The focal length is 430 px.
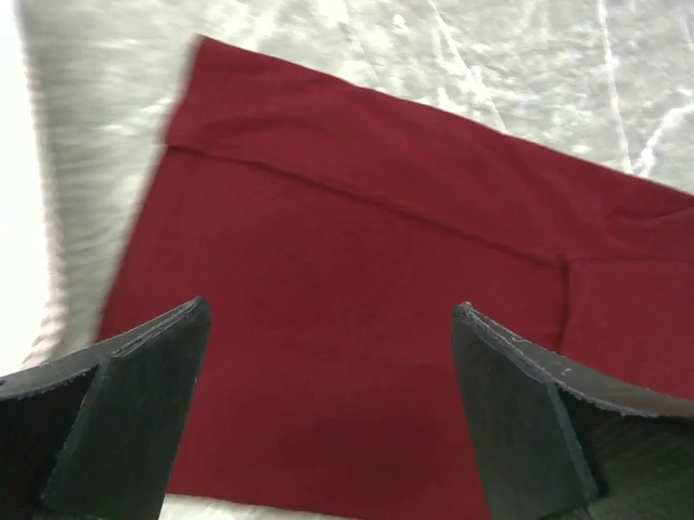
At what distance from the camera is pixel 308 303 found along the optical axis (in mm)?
334

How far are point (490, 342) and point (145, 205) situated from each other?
1.001 ft

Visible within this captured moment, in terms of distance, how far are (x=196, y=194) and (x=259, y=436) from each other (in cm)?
19.3

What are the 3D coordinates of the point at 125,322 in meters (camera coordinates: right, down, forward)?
(-0.161, 0.044, 0.309)

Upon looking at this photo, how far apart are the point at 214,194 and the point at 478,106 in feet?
0.879

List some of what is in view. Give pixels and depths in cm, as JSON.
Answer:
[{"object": "flat cloth", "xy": [358, 282], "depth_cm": 34.6}]

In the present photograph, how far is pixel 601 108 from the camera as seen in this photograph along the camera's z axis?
44.4 centimetres

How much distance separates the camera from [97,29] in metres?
0.368

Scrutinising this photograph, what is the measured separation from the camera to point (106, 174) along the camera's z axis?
0.336 m

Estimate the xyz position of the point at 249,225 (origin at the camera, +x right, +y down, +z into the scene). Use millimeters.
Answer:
(-77, -30, 343)

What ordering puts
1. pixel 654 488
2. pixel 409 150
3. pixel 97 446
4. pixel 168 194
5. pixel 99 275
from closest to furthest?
1. pixel 654 488
2. pixel 97 446
3. pixel 99 275
4. pixel 168 194
5. pixel 409 150

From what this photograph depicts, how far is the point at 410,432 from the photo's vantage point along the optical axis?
0.321 metres

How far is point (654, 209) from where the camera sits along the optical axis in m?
0.412

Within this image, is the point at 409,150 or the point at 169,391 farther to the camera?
the point at 409,150

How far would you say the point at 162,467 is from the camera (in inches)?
4.46

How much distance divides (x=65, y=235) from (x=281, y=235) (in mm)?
163

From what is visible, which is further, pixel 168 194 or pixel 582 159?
pixel 582 159

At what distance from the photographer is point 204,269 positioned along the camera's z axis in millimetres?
328
